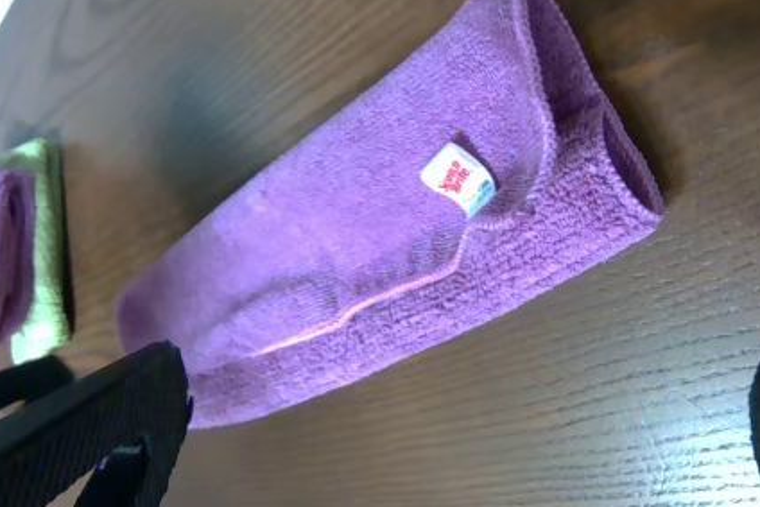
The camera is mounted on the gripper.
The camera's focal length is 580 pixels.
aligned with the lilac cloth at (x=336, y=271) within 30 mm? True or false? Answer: false
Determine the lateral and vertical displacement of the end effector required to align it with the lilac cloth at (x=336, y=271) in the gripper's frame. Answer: left: 53 mm and down: 61 mm
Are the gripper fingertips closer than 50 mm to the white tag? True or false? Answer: false
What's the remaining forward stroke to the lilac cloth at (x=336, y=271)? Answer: 129 mm
